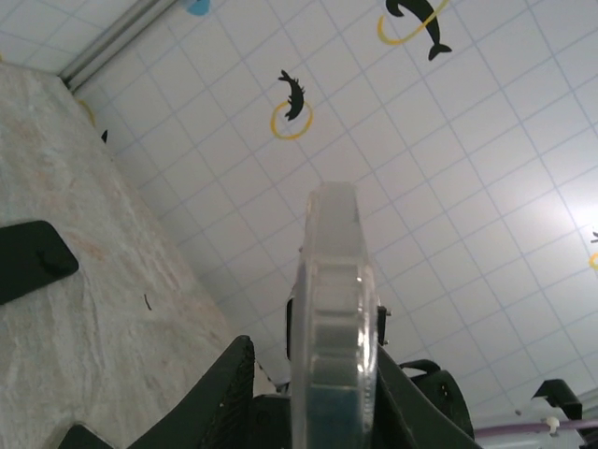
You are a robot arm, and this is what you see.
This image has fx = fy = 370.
The phone near x=35, y=257 is to the right of the end effector, true?
A. No B. Yes

A.

Compute the depth of the phone near x=35, y=257 in camera coordinates.
A. 0.138 m B. 0.234 m C. 0.398 m

C.

